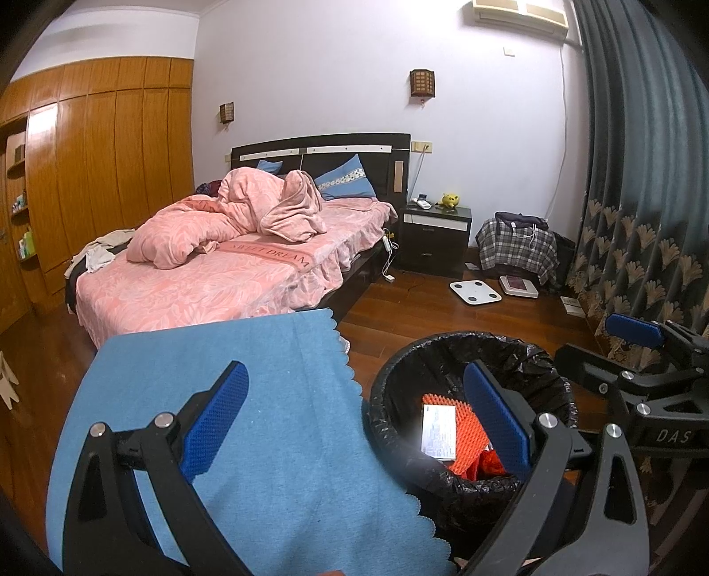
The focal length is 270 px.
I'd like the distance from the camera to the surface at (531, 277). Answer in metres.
1.77 m
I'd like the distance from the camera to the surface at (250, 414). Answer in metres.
0.35 m
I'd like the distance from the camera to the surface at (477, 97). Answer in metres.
1.56 m
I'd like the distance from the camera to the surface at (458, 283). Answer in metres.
1.82 m
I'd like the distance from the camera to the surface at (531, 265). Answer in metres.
1.72 m
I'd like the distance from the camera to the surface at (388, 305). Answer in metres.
1.61 m
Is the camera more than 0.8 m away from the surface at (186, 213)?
yes
